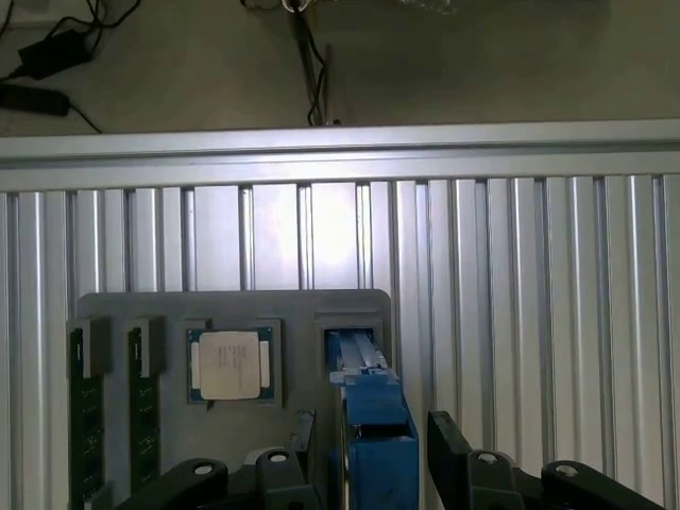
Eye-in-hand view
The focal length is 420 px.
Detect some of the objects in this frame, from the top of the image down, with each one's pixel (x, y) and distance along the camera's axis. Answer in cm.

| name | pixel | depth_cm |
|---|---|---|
| black power adapter | [61, 51] | 111.4 |
| black power adapter | [41, 101] | 112.3 |
| CPU processor | [231, 364] | 25.6 |
| green RAM module | [143, 391] | 25.4 |
| gray plastic tray | [226, 432] | 26.9 |
| blue connector | [381, 446] | 11.6 |
| green RAM module | [86, 455] | 25.5 |

